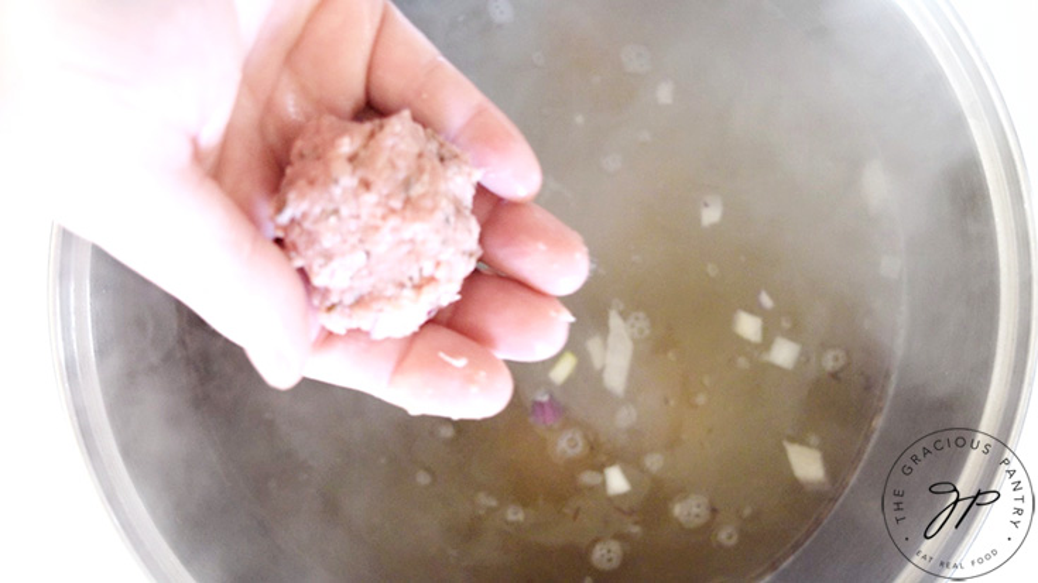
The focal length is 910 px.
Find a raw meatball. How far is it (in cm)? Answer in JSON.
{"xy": [379, 220], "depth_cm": 17.5}
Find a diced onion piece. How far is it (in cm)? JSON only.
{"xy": [617, 355], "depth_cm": 24.5}
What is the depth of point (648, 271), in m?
0.247
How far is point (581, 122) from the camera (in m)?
0.251
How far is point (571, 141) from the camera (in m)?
0.251
